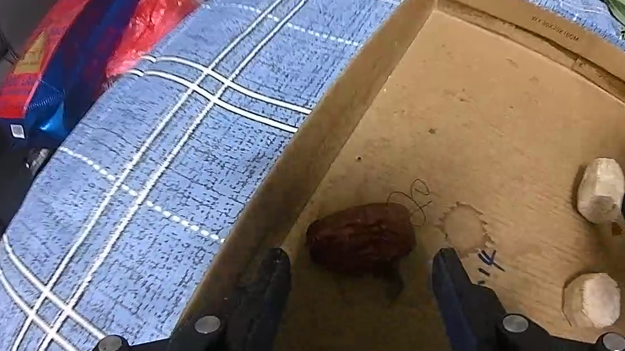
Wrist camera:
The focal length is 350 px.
Operator: Toward the dark red-brown wrinkled fruit at 361,246 in the image: is the shallow cardboard box at 375,56 moved up or down?
A. up
B. down
Robot: B. down
Operator: What should the robot do to move the dark red-brown wrinkled fruit at 361,246 to where the pale chunk at 600,198 is? Give the distances along the camera's left/right, up/down and forward/back.
A. right: 12.7 centimetres / up: 1.5 centimetres / forward: 1.8 centimetres
B. left: 12.7 centimetres / up: 1.5 centimetres / forward: 1.8 centimetres
Robot: A. right: 12.7 centimetres / up: 1.5 centimetres / forward: 1.8 centimetres
Operator: In the picture, is the pale chunk further left or further right than the shallow cardboard box at 375,56?
A. right
B. left
Robot: A. right
